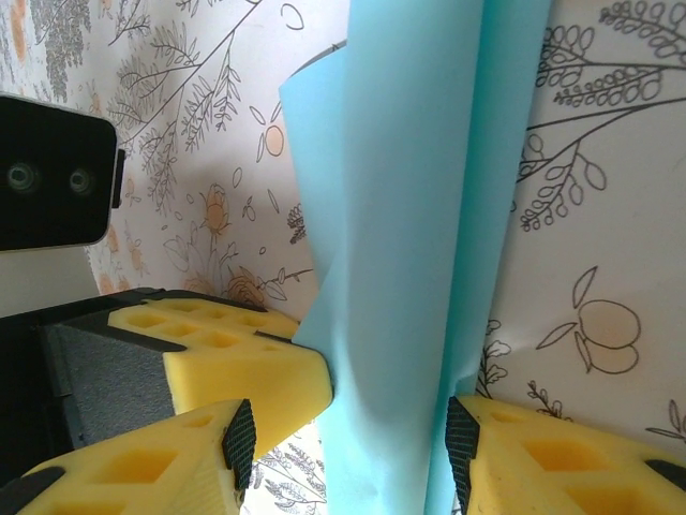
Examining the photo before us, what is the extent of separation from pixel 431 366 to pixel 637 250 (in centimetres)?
4.6

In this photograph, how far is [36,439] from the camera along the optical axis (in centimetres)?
11.4

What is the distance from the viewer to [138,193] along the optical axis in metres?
0.215

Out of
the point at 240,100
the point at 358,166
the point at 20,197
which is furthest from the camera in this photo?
the point at 240,100

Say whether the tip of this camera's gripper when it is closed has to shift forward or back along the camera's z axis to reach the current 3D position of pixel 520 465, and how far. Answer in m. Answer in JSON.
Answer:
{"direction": "back", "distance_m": 0.031}

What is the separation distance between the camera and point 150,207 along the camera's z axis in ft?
0.683

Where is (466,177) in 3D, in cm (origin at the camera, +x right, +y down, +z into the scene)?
(2.4, -1.6, 8.2)

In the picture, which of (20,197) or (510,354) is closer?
(510,354)

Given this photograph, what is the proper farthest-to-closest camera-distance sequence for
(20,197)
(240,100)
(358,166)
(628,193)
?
1. (240,100)
2. (20,197)
3. (358,166)
4. (628,193)

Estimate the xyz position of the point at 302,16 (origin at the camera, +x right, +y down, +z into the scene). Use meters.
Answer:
(-0.011, -0.063, 0.110)

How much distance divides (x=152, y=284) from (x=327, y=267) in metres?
0.151

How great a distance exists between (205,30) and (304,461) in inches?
6.16

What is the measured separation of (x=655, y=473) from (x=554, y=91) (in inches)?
2.40

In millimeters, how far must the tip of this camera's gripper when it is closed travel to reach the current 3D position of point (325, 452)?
42

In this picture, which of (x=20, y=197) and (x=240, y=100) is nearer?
(x=20, y=197)

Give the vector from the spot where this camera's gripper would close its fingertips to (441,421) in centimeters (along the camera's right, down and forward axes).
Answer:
(2.1, 0.3, 0.6)

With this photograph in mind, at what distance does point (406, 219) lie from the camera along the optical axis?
83mm

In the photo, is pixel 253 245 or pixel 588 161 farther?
pixel 253 245

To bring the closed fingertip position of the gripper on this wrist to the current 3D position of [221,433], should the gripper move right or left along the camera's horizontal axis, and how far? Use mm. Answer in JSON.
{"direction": "left", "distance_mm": 23}

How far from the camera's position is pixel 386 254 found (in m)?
0.087

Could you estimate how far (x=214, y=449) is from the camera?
2.71 inches

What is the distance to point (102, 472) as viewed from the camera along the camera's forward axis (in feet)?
0.205

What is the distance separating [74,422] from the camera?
11.2cm

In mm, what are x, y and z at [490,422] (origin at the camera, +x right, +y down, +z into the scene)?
(26, 30, 75)

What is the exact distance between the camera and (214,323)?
4.71 inches

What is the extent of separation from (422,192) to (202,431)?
6.0 centimetres

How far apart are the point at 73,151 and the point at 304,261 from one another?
0.254 ft
